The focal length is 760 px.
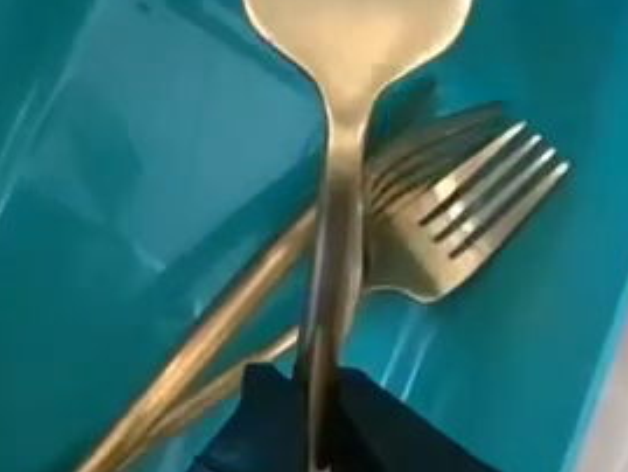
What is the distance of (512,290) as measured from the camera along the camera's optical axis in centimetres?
18.4

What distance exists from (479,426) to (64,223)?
104 millimetres

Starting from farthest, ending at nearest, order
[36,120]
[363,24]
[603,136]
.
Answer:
[603,136] > [36,120] > [363,24]

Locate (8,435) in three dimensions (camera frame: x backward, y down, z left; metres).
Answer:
(-0.154, 0.042, 0.065)

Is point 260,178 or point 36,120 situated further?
point 260,178

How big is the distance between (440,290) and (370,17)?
9.3cm

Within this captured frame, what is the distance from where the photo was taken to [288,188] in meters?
0.18

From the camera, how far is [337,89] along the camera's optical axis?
0.343 ft

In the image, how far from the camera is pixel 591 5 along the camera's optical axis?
0.17 m

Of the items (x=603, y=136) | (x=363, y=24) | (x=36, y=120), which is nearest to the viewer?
(x=363, y=24)

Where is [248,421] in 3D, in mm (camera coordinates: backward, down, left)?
(-84, 21, 8)

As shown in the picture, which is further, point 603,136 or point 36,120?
point 603,136

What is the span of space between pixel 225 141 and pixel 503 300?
2.99 inches

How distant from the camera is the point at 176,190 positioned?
6.65 inches

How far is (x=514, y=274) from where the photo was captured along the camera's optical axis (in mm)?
185

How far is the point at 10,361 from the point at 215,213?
55 mm

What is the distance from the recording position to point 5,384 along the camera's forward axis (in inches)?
6.05

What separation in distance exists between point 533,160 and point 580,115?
0.01m

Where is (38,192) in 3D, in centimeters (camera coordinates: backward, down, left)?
(-15.6, -0.9, 5.9)

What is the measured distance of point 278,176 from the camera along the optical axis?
7.03 inches

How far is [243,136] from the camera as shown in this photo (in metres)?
0.17

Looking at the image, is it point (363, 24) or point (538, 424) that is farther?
point (538, 424)

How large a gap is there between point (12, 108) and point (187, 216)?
0.144 ft
